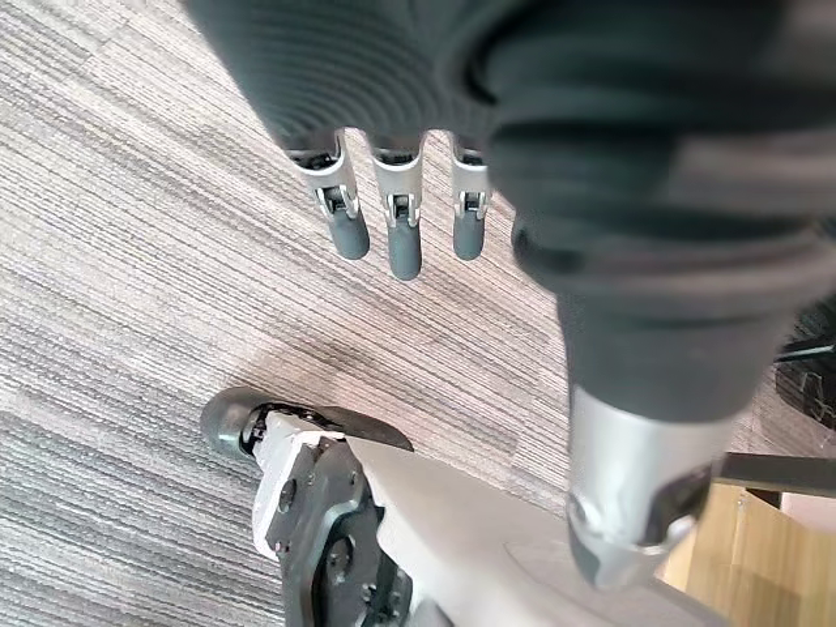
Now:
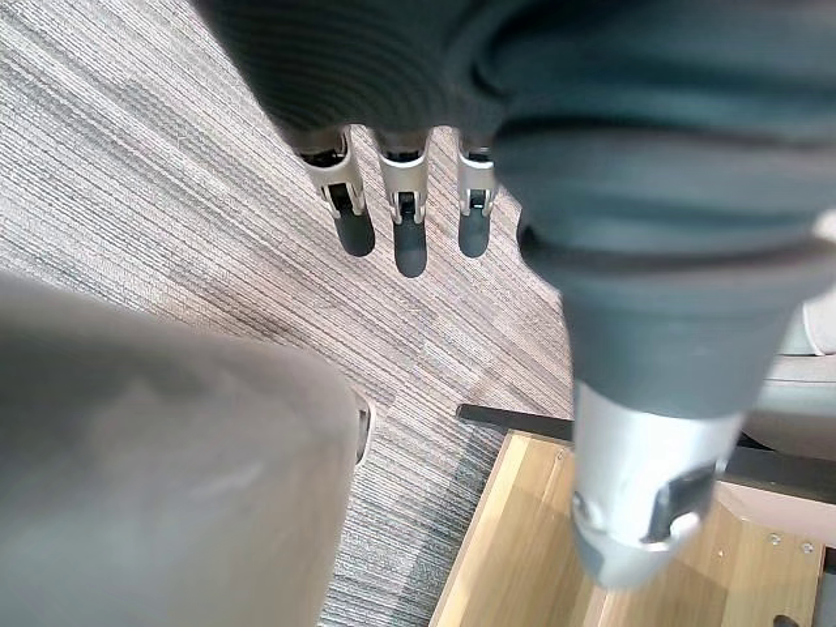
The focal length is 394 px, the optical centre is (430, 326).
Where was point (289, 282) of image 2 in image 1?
[386, 320]
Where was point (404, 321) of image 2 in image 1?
[513, 349]
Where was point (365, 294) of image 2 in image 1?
[467, 323]
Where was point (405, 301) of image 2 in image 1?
[511, 325]
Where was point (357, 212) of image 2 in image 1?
on the gripper
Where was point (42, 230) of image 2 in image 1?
[127, 295]
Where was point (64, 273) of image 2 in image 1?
[153, 340]
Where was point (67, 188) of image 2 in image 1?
[150, 247]
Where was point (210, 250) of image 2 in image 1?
[302, 295]
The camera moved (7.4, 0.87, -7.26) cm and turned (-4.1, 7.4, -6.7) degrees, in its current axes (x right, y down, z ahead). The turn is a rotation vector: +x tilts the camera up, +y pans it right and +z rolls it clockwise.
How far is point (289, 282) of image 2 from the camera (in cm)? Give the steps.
Same point in image 1: (386, 320)
Lens distortion: small
Corrected for the turn = (386, 320) rotated by (4.1, -7.4, 6.7) degrees = (336, 283)
Parallax in x = 336 - 289 = 47 px
Pixels from centre = 336 - 430 = -94 px
Depth = (focal length * move right - pixels from centre * move ahead) / parallax = (394 * 7.4 - (-94) * (-7.26)) / 47 = (2915.6 - 682.44) / 47 = 2233.16 / 47 = 47.5 cm
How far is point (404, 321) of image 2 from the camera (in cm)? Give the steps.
Same point in image 1: (513, 349)
Lens distortion: small
Corrected for the turn = (513, 349) rotated by (4.1, -7.4, 6.7) degrees = (459, 327)
Parallax in x = 459 - 404 = 55 px
Pixels from centre = 459 - 430 = 29 px
Depth = (focal length * move right - pixels from centre * move ahead) / parallax = (394 * 7.4 - 29 * (-7.26)) / 55 = (2915.6 - (-210.54)) / 55 = 3126.14 / 55 = 56.8 cm
